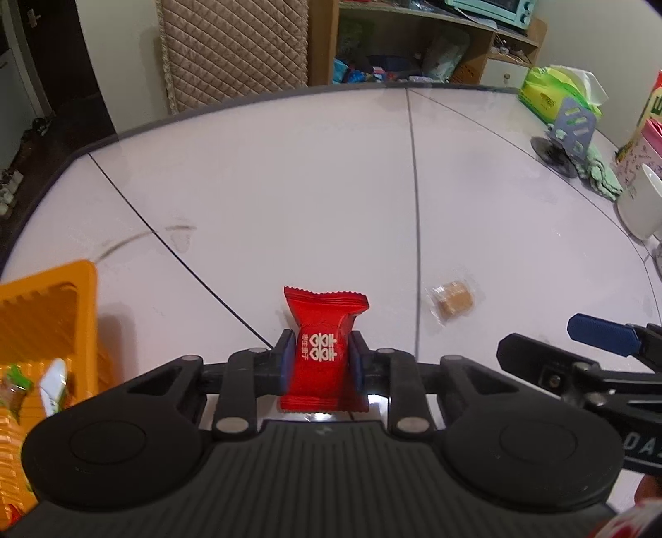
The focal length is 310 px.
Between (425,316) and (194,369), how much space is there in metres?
0.160

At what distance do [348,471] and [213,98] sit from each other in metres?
1.001

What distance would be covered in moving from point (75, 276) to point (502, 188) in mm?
372

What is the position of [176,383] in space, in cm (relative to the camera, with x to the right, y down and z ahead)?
(-4.2, 3.5, 7.6)

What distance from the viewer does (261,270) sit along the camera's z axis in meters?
0.215

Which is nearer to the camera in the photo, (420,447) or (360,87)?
(420,447)

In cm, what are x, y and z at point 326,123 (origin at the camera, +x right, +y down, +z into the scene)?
(0.3, -15.2, 31.7)

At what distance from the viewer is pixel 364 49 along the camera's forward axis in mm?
1031

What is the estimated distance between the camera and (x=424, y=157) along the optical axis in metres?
0.297

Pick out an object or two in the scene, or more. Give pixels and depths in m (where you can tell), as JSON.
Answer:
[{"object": "green tissue pack", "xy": [555, 89], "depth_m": 0.354}, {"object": "orange basket", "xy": [45, 306]}, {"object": "red snack packet", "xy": [324, 347], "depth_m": 0.140}, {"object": "white mug", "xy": [639, 203]}, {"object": "grey phone stand", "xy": [569, 130], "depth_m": 0.282}, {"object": "green cloth", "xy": [599, 179]}]

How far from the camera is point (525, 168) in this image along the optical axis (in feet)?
1.024

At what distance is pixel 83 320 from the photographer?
0.376 ft

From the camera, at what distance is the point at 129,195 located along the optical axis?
0.815 feet

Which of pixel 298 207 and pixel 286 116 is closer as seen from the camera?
pixel 298 207

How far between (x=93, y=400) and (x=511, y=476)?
95 mm

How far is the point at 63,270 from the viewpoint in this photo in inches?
5.00

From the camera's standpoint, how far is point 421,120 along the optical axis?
1.114 feet

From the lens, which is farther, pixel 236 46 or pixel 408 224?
pixel 236 46
